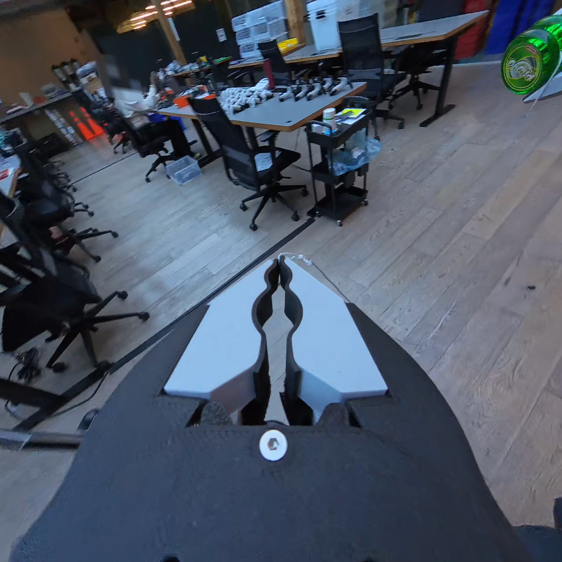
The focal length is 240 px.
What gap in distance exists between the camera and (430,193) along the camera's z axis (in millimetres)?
1894

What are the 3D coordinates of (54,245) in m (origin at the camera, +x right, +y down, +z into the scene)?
(-2.526, -0.393, 2.627)

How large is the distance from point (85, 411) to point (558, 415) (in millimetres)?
2282

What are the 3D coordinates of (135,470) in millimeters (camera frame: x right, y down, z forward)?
(-29, 37, 47)

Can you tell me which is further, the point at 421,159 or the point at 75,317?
the point at 421,159

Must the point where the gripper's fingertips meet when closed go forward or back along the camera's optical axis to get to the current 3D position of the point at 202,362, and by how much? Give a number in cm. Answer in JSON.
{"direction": "back", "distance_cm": 8.0}

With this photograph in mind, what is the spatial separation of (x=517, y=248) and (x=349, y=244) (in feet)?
3.163

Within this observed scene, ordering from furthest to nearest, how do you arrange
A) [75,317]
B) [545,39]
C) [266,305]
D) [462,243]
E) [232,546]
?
[462,243] → [75,317] → [545,39] → [266,305] → [232,546]

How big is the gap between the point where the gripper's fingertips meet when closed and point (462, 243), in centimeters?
180.3

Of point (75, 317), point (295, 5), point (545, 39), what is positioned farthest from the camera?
point (295, 5)

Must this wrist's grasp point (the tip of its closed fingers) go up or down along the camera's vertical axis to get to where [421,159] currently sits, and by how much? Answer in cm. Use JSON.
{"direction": "up", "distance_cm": 113.5}

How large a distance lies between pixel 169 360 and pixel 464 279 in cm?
168.1

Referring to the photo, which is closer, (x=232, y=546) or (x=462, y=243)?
(x=232, y=546)

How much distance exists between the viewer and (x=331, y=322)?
0.284ft

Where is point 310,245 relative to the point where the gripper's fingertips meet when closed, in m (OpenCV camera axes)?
(0.228, -0.266, 1.691)

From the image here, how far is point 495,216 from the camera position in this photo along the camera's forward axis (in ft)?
5.225

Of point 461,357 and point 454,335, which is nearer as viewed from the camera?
point 461,357

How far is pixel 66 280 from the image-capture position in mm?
1315

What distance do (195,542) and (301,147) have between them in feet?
11.593

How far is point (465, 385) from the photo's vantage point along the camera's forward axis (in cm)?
103.3

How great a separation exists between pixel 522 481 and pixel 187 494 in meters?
1.330

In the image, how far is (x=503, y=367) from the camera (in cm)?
104.1

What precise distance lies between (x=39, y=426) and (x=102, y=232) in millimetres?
1913

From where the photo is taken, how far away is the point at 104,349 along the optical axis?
1663 millimetres

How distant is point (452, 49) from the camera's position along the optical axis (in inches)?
90.13

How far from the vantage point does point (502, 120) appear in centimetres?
233.6

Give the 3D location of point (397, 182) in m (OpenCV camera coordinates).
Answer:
(1.035, -0.881, 2.102)
